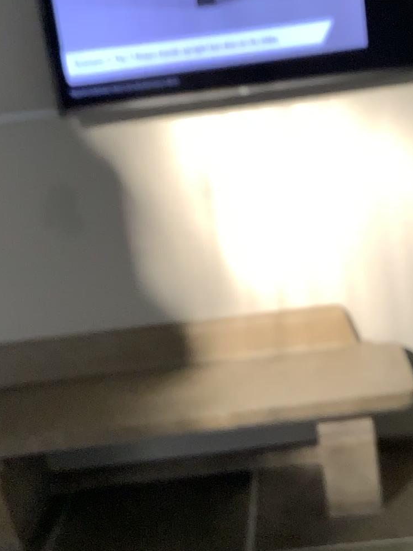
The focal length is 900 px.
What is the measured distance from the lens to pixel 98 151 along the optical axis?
319cm

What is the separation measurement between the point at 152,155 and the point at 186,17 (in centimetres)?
49

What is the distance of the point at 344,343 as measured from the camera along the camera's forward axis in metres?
3.23

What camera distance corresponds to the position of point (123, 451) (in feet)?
9.37

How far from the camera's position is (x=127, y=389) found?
3.16m

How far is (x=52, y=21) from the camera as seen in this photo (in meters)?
3.05

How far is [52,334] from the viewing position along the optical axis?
337cm

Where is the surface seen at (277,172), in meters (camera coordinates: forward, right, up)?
(3.15, 0.25, 0.36)

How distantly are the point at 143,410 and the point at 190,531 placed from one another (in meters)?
0.46

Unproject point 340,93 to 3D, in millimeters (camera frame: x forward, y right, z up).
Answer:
(3054, 456, 623)

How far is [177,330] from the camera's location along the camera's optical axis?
3303mm

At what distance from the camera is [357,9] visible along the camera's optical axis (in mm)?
2912

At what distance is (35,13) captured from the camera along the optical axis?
308 centimetres

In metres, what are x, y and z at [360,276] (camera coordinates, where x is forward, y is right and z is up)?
(3.23, 0.56, 0.00)
